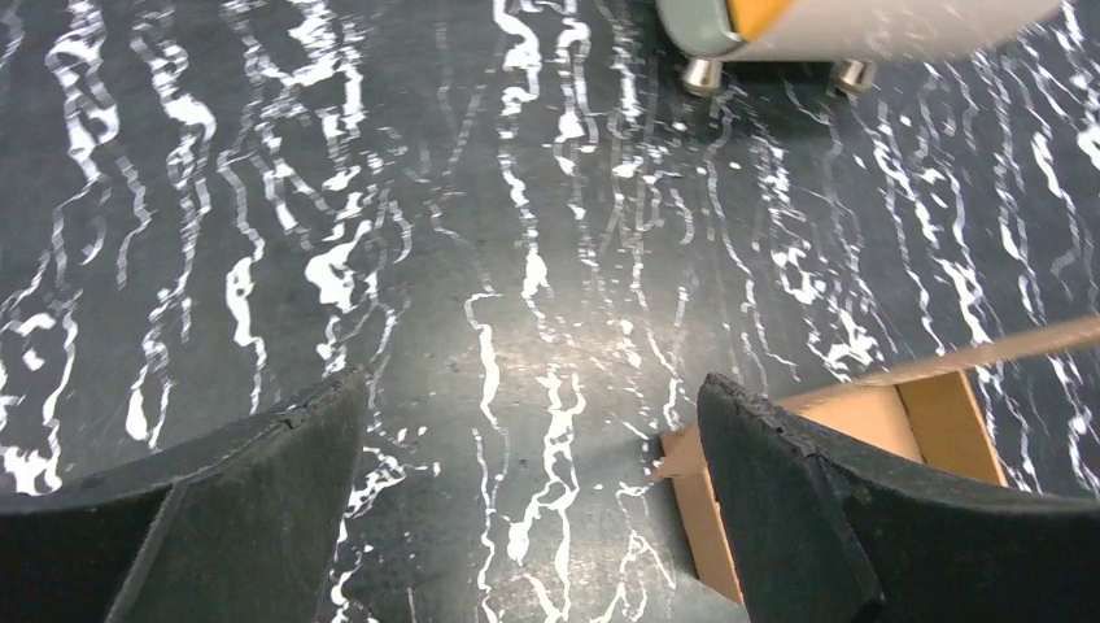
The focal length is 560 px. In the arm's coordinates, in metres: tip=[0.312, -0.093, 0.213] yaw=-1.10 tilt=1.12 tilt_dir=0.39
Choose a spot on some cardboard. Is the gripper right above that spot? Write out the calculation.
Cardboard: at (926, 421)
Where the gripper would land: (481, 420)
Offset right in the picture: about 0.291 m
Offset up in the picture: about 0.002 m
Picture right, in the arm's axes = (cos(yaw), sin(yaw)) = (cos(-1.10), sin(-1.10)) = (0.454, -0.891)
Picture up, in the arm's axes = (-sin(yaw), cos(yaw)) = (0.891, 0.454)
Move = offset right * picture right + offset up * picture up = 0.291 * (0.454, -0.891) + 0.002 * (0.891, 0.454) = (0.134, -0.258) m
New position = tip + move = (0.312, -0.093) + (0.134, -0.258) = (0.446, -0.351) m
Distance to move = sqrt(0.134^2 + (-0.258)^2) = 0.291 m
Lined up (within 0.02 m)? 0.291 >= 0.02, so no
